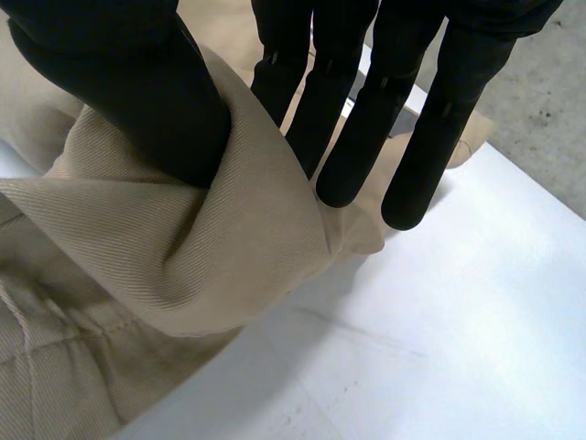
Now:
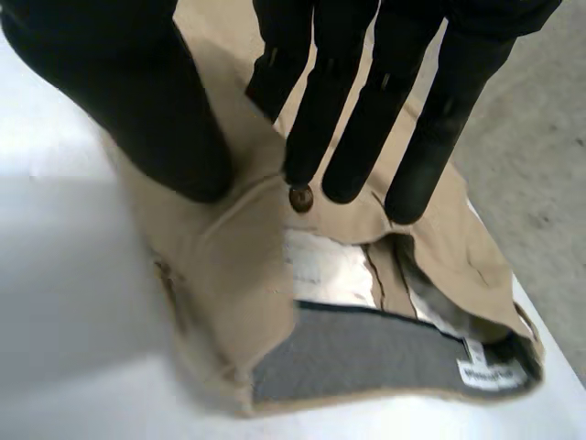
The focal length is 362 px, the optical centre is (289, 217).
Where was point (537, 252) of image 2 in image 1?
[550, 151]
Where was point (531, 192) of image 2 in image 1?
[524, 93]
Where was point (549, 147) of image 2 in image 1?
[528, 40]
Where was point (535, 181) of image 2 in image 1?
[524, 81]
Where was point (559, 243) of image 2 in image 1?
[570, 133]
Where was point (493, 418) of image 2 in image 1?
[544, 338]
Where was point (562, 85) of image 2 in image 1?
out of view
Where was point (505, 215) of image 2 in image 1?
[506, 125]
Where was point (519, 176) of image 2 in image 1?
[507, 81]
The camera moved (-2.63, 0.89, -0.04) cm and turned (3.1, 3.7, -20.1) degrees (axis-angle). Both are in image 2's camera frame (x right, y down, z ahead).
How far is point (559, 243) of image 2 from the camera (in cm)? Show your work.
Same point in image 1: (570, 133)
Lens distortion: small
Without the rotation = (570, 133) rotated by (-3.1, -3.7, 20.1) degrees = (541, 249)
Shift in x = 541 - 559 = -18 px
Pixels from centre = 541 - 289 = 252 px
Depth = (focal length * move right - pixels from centre * move ahead) / shift = (362 * (-2.63) - 252 * (-0.04)) / (-18) = (-952.06 - (-10.08)) / (-18) = -941.98 / (-18) = 52.3 cm
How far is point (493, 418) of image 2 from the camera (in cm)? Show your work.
Same point in image 1: (544, 338)
Lens distortion: small
Without the rotation = (544, 338) rotated by (-3.1, -3.7, 20.1) degrees = (458, 431)
Shift in x = 458 - 493 = -35 px
Pixels from centre = 458 - 289 = 169 px
Depth = (focal length * move right - pixels from centre * move ahead) / shift = (362 * (-2.63) - 169 * (-0.04)) / (-35) = (-952.06 - (-6.76)) / (-35) = -945.3 / (-35) = 27.0 cm
